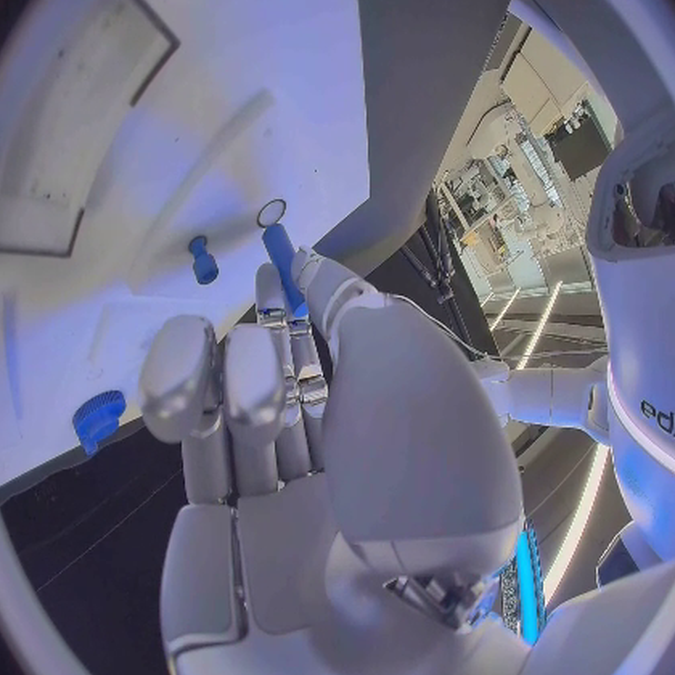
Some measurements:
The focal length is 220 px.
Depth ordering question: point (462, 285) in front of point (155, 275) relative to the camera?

Nope

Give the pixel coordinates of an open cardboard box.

Can't see any open cardboard box

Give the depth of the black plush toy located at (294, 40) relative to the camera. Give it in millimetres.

Not in view

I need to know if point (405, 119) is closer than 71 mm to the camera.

Nope

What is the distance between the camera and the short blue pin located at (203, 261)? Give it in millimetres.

104 mm

